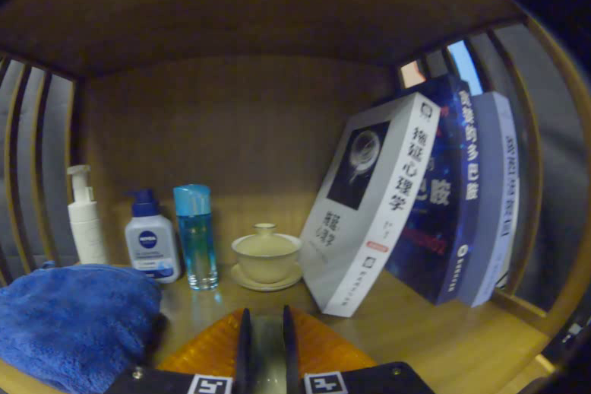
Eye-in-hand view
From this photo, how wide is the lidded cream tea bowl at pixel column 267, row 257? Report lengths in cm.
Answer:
Around 6.7 centimetres
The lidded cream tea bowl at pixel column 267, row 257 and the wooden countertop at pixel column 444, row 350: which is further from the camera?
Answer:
The lidded cream tea bowl
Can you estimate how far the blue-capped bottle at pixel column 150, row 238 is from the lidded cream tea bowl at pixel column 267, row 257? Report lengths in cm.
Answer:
Around 14.4 centimetres
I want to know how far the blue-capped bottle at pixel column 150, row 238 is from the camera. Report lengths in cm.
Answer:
Around 27.4 centimetres
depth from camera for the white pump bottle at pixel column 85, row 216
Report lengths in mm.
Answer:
Around 256 millimetres
